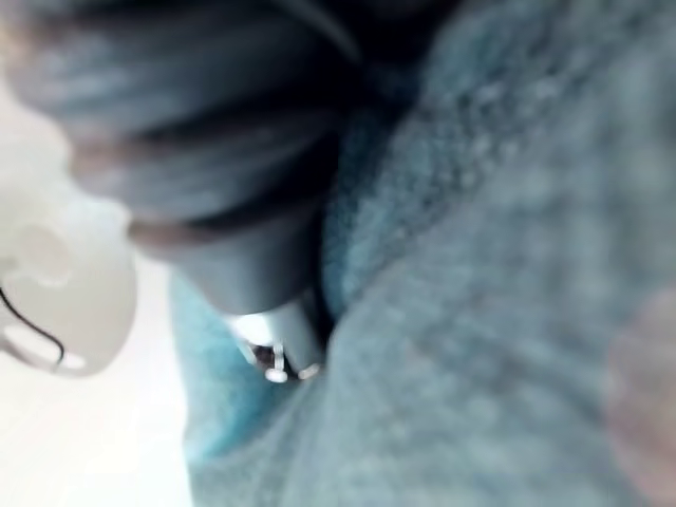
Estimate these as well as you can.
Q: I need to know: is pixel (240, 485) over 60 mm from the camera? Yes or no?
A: yes
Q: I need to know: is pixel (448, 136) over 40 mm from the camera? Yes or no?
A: yes
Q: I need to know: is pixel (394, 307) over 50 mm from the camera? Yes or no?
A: yes
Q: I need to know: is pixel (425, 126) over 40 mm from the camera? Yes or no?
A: yes
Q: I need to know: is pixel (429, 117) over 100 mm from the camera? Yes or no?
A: no
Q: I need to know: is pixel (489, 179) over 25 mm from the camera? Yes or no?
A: yes
